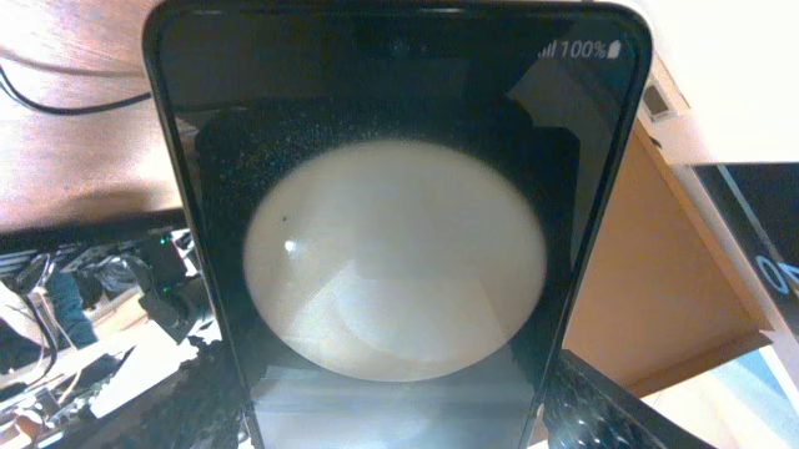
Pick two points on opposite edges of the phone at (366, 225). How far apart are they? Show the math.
Physical span ≈ 7.4 cm
Endpoints: (190, 225), (598, 225)
Apparent span = 598 - 190 = 408 px
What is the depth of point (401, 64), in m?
0.061
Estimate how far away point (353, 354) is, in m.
0.086
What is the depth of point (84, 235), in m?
0.460
